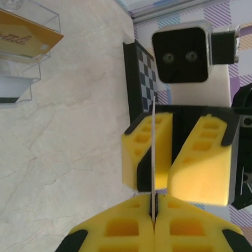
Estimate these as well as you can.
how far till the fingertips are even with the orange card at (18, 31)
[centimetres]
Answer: 16 centimetres in the pointing direction.
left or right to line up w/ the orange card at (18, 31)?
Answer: Looks like left.
